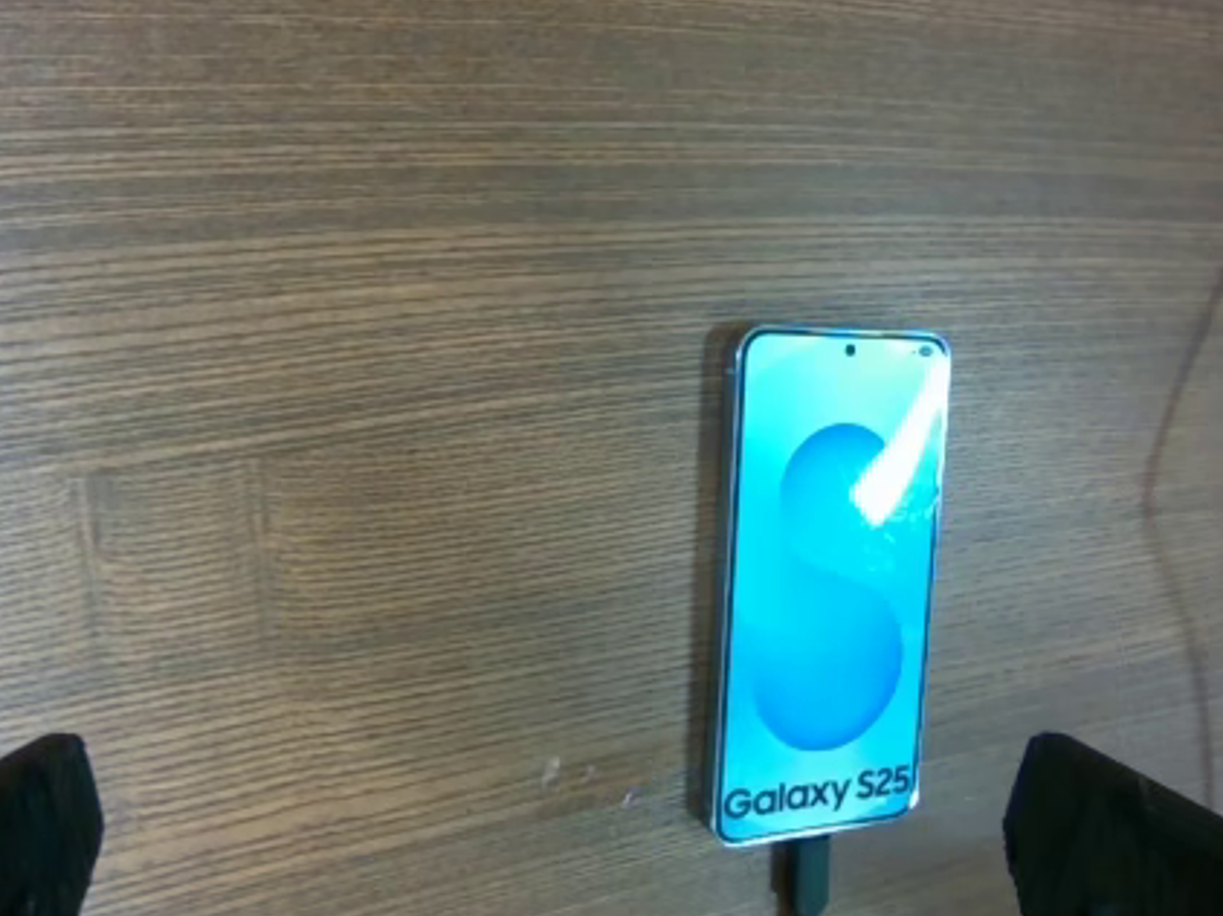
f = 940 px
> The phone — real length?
approximately 14.5 cm
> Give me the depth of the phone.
approximately 25.9 cm
